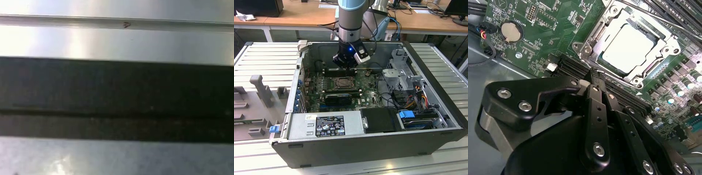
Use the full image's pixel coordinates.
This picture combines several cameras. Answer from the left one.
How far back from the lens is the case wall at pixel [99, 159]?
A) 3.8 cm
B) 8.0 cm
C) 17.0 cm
A

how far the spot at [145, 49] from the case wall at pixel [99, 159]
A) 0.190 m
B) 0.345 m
A

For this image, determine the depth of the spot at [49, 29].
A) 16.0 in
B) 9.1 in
B

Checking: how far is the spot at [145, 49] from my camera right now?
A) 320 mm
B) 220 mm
B

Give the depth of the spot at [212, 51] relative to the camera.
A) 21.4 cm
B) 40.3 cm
A

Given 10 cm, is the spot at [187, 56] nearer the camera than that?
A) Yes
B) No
B

